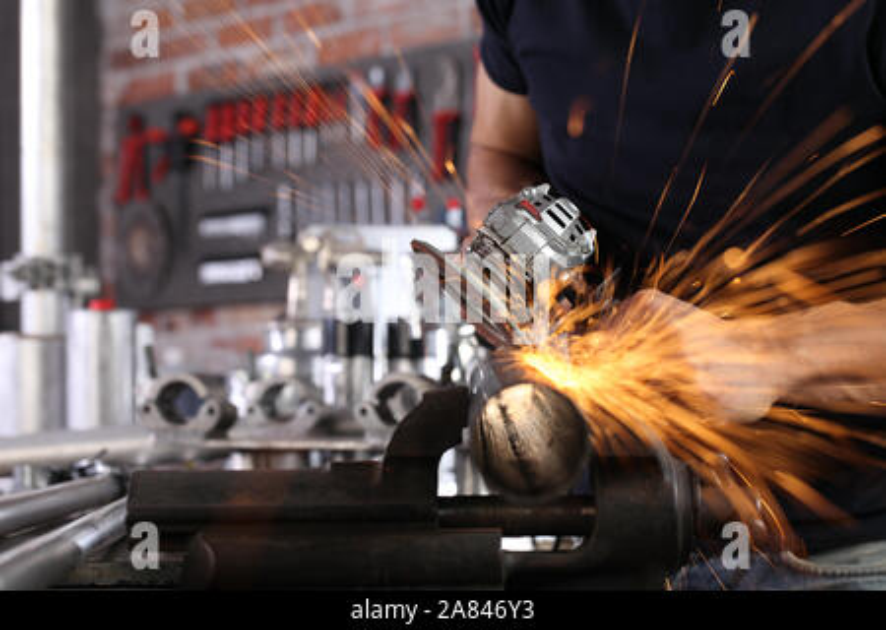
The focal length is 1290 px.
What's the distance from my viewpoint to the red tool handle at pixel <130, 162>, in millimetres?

2211 millimetres.

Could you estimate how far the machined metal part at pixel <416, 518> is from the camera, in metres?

0.748 metres.

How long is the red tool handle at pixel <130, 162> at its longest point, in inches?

5.9 inches.

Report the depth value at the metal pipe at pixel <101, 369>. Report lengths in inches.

49.9 inches.

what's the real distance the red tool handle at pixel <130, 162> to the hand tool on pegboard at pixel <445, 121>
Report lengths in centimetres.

63.9 centimetres.

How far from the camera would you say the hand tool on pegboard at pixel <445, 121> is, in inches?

73.4 inches.

